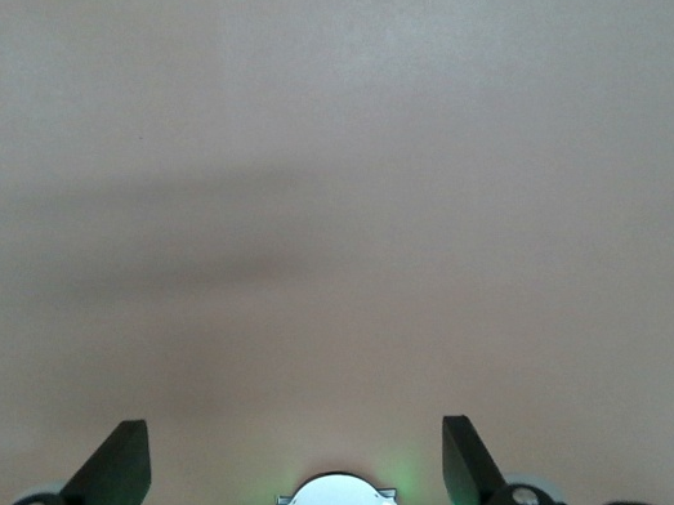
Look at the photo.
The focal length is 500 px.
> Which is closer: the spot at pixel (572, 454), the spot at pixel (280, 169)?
The spot at pixel (280, 169), I think.
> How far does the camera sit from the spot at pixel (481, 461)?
Approximately 12.1 cm.
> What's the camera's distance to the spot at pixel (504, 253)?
Roughly 65.6 cm.
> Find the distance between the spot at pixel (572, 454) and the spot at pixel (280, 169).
60.6 cm or so.
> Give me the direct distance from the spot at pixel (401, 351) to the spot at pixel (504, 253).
Somewhere around 19.3 cm.
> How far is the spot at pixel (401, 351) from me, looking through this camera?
Approximately 69.6 cm.
